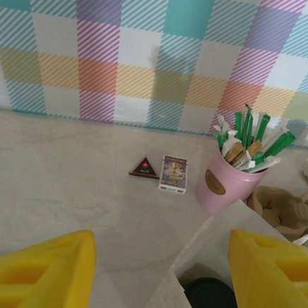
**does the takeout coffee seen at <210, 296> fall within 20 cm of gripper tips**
Nope

